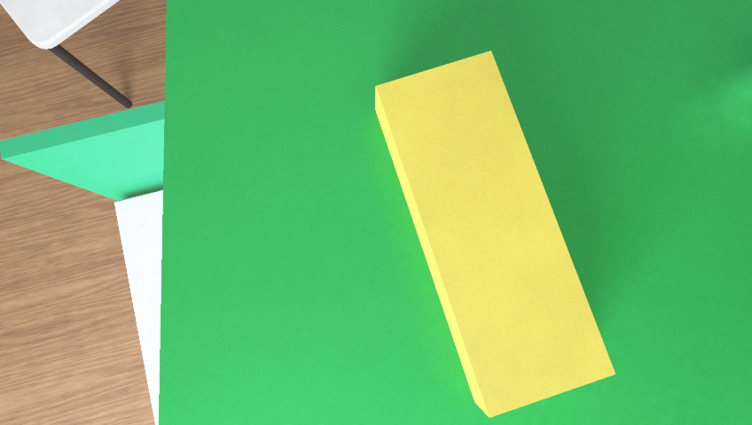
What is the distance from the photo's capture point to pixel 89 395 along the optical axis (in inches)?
63.00

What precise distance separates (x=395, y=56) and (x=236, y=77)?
7.9 cm

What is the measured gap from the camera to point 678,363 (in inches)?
9.09

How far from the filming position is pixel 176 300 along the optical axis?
0.235 metres

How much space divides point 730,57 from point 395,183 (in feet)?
0.590

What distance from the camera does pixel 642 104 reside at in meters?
0.250

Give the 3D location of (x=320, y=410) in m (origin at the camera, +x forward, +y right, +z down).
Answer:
(0.227, -0.025, 0.088)

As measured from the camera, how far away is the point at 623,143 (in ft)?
0.811

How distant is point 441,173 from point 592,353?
0.094 metres

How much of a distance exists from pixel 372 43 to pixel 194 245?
5.16 inches

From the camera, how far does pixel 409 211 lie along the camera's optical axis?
0.242m

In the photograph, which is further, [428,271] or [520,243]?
[428,271]

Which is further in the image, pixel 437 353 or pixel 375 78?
pixel 375 78

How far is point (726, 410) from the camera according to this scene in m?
0.228

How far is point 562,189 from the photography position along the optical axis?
0.244m

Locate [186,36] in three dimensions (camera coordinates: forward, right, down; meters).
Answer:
(0.255, -0.095, -0.088)
